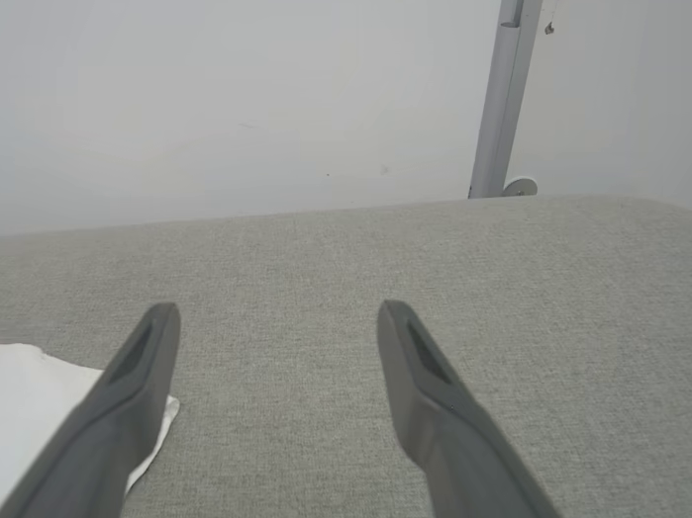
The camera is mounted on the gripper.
- What distance separates the grey vertical pole located at (510, 44) from the camera? Reply in plain English.
- Its depth is about 56.3 cm.
- Is the camera closer to the white wall located at (81, 54) than to pixel (436, 285)?
- no
- So which is further, pixel (104, 222) or pixel (228, 496)? Reply in plain English.
- I think pixel (104, 222).
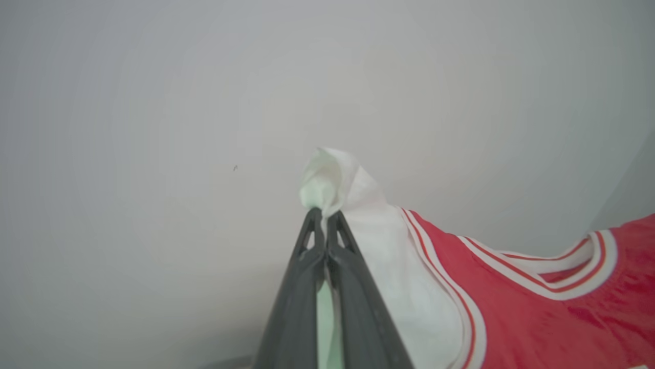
- What distance separates pixel (602, 181) from the camera? Reply in plain English.
- Its depth is about 48.3 cm.
